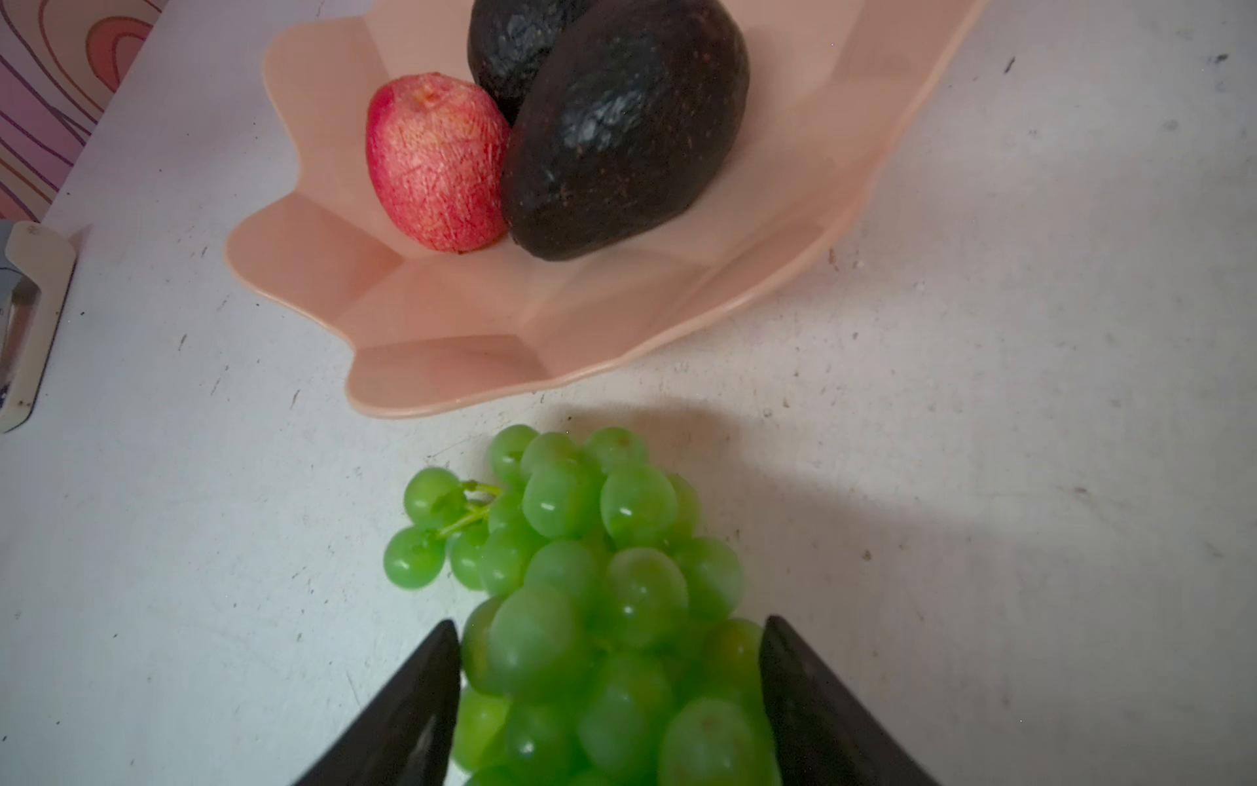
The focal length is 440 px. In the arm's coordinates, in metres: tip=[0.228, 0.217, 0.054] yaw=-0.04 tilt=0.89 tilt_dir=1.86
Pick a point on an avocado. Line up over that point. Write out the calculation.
Avocado: pixel (630, 112)
Where the gripper would land: (655, 619)
Offset right in the picture ≈ 0.013 m (measured parallel to the ground, though from here the point appears left of the landing spot)
Offset up in the picture ≈ 0.127 m
Picture right, in the arm's axes = (cos(yaw), sin(yaw)) = (cos(-0.04), sin(-0.04)) = (0.999, -0.040)
Picture up, in the arm's axes = (-sin(yaw), cos(yaw)) = (0.040, 0.999)
Move = offset right × picture right + offset up × picture up = 0.013 × (0.999, -0.040) + 0.127 × (0.040, 0.999) = (0.018, 0.126) m
New position = tip + move = (0.228, 0.217) + (0.018, 0.126) = (0.246, 0.343) m
Length of the move = √(0.018² + 0.126²) = 0.127 m
Already lined up (within 0.02 m)? 0.127 ≥ 0.02, so no
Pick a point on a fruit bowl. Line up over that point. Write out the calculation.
Fruit bowl: pixel (460, 329)
Where the gripper would land: (655, 619)
Offset right in the picture ≈ -0.059 m
Offset up in the picture ≈ 0.088 m
Picture right, in the arm's axes = (cos(yaw), sin(yaw)) = (cos(-0.04), sin(-0.04)) = (0.999, -0.040)
Picture up, in the arm's axes = (-sin(yaw), cos(yaw)) = (0.040, 0.999)
Move = offset right × picture right + offset up × picture up = -0.059 × (0.999, -0.040) + 0.088 × (0.040, 0.999) = (-0.055, 0.090) m
New position = tip + move = (0.228, 0.217) + (-0.055, 0.090) = (0.173, 0.307) m
Length of the move = √((-0.055)² + 0.090²) = 0.105 m
Already lined up (within 0.02 m)? 0.105 ≥ 0.02, so no
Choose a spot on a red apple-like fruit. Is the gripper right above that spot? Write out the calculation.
Red apple-like fruit: pixel (438, 129)
Where the gripper would land: (655, 619)
Offset right in the picture ≈ -0.054 m
Offset up in the picture ≈ 0.146 m
Picture right, in the arm's axes = (cos(yaw), sin(yaw)) = (cos(-0.04), sin(-0.04)) = (0.999, -0.040)
Picture up, in the arm's axes = (-sin(yaw), cos(yaw)) = (0.040, 0.999)
Move = offset right × picture right + offset up × picture up = -0.054 × (0.999, -0.040) + 0.146 × (0.040, 0.999) = (-0.048, 0.148) m
New position = tip + move = (0.228, 0.217) + (-0.048, 0.148) = (0.180, 0.365) m
Length of the move = √((-0.048)² + 0.148²) = 0.156 m
Lined up (within 0.02 m)? 0.156 ≥ 0.02, so no
